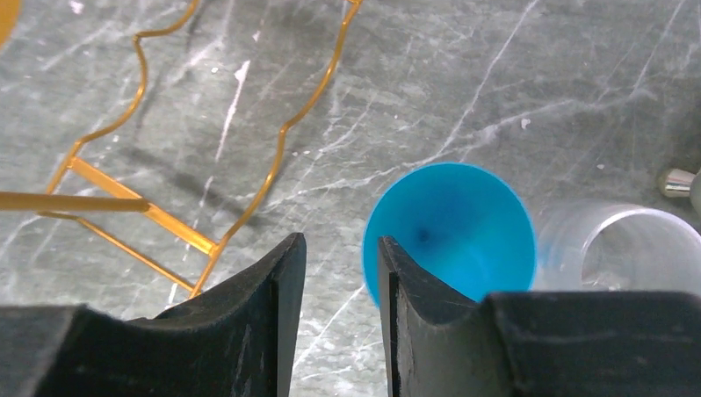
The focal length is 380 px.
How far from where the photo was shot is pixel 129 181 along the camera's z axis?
357 millimetres

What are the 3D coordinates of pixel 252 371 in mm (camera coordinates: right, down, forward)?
(-20, 35, 76)

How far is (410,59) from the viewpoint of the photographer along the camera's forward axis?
0.344 meters

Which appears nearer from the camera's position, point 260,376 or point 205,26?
point 260,376

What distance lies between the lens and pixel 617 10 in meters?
0.333

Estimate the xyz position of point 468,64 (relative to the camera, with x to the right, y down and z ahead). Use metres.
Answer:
(0.106, -0.121, 0.340)

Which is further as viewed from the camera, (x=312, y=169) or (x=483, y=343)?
(x=312, y=169)

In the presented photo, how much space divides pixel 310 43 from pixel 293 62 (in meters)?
0.024

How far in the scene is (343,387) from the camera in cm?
33.9

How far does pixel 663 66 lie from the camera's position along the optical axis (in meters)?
0.329

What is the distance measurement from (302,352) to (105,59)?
33.2cm

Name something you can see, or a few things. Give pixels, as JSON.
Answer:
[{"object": "blue bowl", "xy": [451, 228]}]

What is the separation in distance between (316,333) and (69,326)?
0.328 meters

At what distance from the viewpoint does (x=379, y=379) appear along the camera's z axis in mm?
337

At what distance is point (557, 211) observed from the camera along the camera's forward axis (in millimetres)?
332

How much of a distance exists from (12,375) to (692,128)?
44.7 centimetres

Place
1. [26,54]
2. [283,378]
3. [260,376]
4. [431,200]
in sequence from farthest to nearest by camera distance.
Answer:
1. [26,54]
2. [431,200]
3. [283,378]
4. [260,376]

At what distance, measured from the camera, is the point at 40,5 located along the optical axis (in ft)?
1.206
